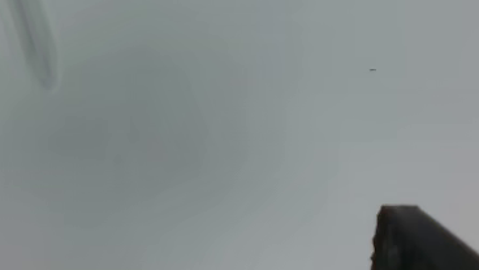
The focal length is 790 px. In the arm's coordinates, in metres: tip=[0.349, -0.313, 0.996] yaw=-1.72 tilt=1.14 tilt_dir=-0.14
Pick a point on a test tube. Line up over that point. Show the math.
Test tube: at (25, 13)
Going straight down, the gripper lands: below the image
Error right in the image ~ -0.070 m
Error up in the image ~ 0.298 m
Image right, in the arm's axes = (cos(yaw), sin(yaw)) = (cos(-1.72), sin(-1.72)) = (-0.149, -0.989)
Image up, in the arm's axes = (-sin(yaw), cos(yaw)) = (0.989, -0.149)
Move = error right * image right + error up * image up = -0.070 * (-0.149, -0.989) + 0.298 * (0.989, -0.149) = (0.305, 0.025) m
Target = tip + move = (0.349, -0.313) + (0.305, 0.025) = (0.654, -0.288) m
Distance to move = sqrt(0.305**2 + 0.025**2) = 0.306 m
Lined up to begin with (within 0.02 m)? 0.306 >= 0.02, so no
